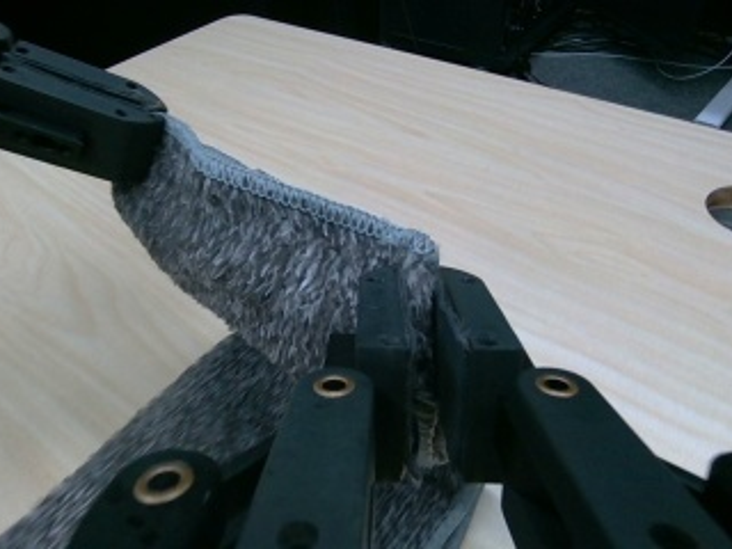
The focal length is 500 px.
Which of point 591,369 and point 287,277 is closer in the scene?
point 287,277

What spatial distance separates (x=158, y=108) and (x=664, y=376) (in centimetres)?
22.8

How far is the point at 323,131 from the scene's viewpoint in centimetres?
38.3

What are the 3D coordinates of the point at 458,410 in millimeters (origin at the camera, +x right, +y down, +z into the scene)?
(14, 21, 76)

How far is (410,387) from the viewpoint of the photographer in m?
0.077

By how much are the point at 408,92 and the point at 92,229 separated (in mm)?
263

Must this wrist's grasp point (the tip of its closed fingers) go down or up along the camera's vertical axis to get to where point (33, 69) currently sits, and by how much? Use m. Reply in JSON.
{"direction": "up", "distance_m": 0.062}

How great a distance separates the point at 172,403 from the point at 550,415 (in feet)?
0.614

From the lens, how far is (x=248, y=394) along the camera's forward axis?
20.8 cm

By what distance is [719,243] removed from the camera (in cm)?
27.1

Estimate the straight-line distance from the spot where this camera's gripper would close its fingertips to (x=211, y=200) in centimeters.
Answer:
5.1

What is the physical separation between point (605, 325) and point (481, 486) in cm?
10.5

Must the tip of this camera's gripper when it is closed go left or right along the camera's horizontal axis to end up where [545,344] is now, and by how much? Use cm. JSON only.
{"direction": "right", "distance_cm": 7.5}

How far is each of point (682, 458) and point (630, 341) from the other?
2.23 inches

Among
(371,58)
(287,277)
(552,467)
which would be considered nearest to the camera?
(552,467)

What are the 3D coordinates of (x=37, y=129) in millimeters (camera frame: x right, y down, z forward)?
(-85, -38, 130)

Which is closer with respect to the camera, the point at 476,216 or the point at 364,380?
the point at 364,380

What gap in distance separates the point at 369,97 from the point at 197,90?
15.9cm

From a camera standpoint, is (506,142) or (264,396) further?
(506,142)

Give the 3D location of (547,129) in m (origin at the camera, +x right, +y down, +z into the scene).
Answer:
(0.134, -0.107, 0.363)

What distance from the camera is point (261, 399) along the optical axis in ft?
0.674

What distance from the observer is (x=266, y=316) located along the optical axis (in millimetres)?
99

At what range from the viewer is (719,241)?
27.2 cm

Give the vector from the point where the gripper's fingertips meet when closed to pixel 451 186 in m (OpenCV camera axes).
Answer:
(0.045, -0.064, 0.213)

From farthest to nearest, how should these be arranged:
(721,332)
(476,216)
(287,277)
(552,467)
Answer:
(476,216) → (721,332) → (287,277) → (552,467)

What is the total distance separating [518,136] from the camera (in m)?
0.360

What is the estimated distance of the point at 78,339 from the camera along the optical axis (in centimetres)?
26.0
